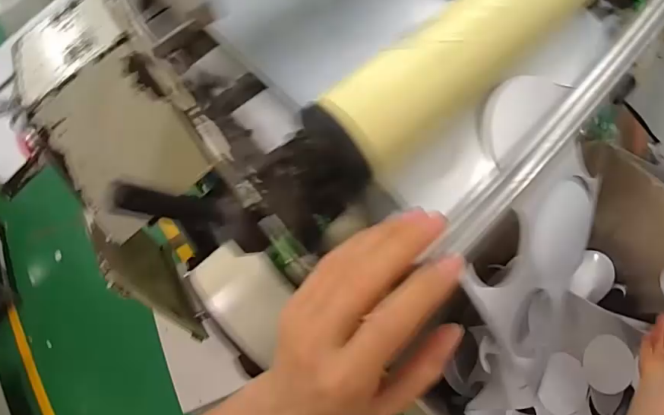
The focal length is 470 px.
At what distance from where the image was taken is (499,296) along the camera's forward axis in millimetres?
448

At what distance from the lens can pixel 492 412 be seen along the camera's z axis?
0.669m

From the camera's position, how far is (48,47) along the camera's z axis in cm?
44.9

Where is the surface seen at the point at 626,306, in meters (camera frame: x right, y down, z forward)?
(0.607, 0.229, 0.836)

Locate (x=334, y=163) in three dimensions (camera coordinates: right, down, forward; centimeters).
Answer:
(0.2, -3.4, 36.1)

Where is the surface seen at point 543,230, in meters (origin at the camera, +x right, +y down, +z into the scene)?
(0.230, 0.029, 0.477)

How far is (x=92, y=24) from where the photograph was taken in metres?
0.461

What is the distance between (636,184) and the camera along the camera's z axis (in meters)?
0.667

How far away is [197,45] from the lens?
64.3 cm

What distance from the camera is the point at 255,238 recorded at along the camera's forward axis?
35.8 centimetres

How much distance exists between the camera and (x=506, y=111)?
1.378 ft

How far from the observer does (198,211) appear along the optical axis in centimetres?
34.5
